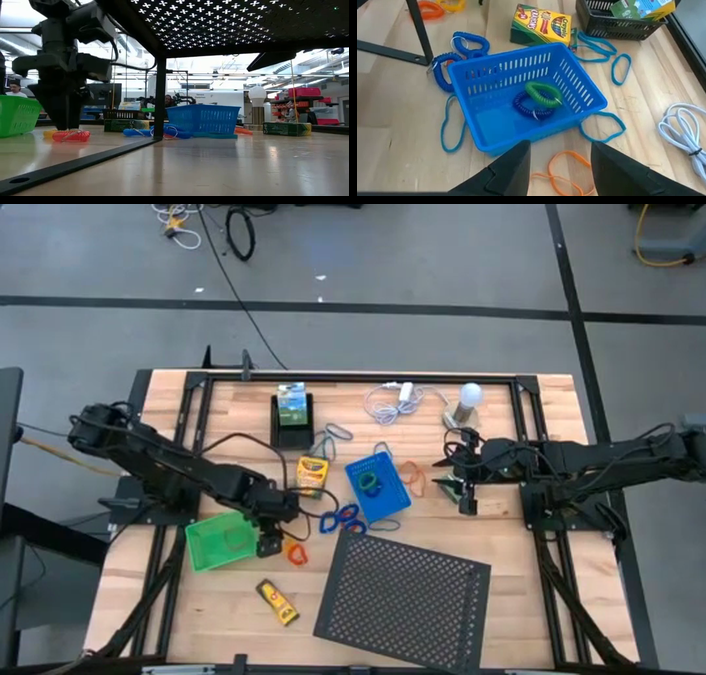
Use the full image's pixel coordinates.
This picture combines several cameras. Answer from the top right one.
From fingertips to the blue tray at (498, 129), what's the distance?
approx. 17.5 centimeters
